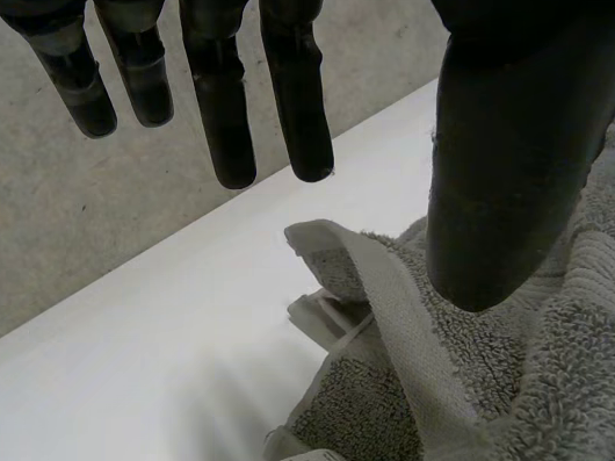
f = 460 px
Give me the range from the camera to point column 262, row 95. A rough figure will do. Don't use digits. Seventy-five centimetres.
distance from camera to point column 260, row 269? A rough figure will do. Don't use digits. Forty-six centimetres.
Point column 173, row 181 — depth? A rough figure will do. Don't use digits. Seventy centimetres.
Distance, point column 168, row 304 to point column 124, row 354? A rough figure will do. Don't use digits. Eight centimetres.
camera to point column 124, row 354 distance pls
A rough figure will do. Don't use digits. Forty centimetres.
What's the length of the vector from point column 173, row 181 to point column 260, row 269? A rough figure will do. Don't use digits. Thirty-one centimetres.
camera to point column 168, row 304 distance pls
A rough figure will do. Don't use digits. Forty-seven centimetres.
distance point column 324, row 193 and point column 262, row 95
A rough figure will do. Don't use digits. Twenty-five centimetres.
